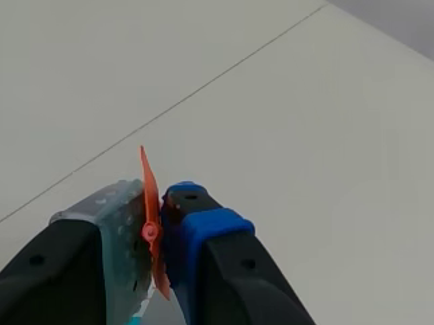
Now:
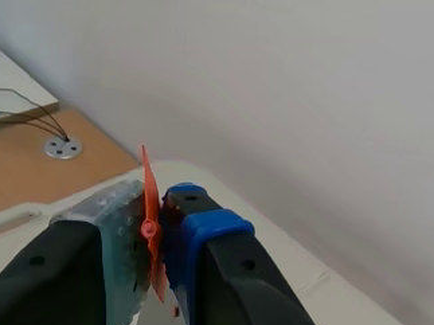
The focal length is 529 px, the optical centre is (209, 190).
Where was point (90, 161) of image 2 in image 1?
out of view
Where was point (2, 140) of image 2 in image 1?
out of view
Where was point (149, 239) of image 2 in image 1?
moved
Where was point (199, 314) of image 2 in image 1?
on the gripper
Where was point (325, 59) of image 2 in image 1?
out of view
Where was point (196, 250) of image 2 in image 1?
on the gripper
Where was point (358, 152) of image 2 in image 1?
out of view
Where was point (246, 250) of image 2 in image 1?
on the gripper
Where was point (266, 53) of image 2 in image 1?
out of view
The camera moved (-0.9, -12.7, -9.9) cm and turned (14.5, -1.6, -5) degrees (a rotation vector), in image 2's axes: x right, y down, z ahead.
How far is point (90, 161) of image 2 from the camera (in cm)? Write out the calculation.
Same point in image 1: out of view, so can't triangulate
Depth by eye ~ 103.2 cm
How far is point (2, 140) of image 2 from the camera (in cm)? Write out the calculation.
Same point in image 1: out of view, so can't triangulate
Depth by eye ~ 103.8 cm
